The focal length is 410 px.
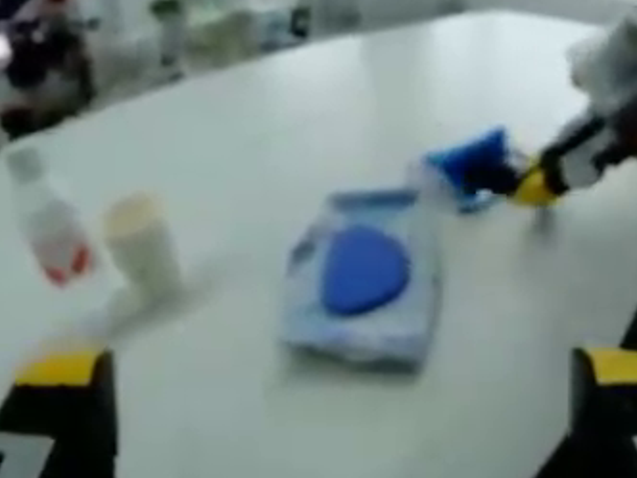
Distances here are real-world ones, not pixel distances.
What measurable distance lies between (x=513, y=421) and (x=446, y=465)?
5.3 centimetres

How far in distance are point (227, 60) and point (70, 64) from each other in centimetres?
151.5

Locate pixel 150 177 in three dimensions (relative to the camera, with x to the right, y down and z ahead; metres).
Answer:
(-0.258, -0.088, 0.582)

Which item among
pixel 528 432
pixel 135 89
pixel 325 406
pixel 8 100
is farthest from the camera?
pixel 135 89

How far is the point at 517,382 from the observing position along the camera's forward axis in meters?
0.246

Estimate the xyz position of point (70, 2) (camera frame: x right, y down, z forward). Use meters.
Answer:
(-3.463, -3.037, 4.080)

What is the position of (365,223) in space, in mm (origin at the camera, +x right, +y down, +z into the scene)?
(47, -15, 409)

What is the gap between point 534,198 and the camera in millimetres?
343

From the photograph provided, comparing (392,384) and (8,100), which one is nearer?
(392,384)

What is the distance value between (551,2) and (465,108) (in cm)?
205.1

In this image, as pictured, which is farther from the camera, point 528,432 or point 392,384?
point 392,384

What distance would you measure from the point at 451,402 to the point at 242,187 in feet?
1.230

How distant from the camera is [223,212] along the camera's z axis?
0.475 m

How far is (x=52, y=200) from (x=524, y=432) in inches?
14.76

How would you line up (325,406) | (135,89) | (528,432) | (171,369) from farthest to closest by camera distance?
(135,89), (171,369), (325,406), (528,432)

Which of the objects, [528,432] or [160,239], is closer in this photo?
[528,432]

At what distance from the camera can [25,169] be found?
9.77 inches

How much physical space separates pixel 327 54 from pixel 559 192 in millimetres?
1000

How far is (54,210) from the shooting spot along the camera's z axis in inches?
10.76

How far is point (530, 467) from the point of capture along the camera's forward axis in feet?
0.637

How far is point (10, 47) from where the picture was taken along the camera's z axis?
7.071 feet

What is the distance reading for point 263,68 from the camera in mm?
1092

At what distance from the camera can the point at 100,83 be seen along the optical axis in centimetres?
207.4
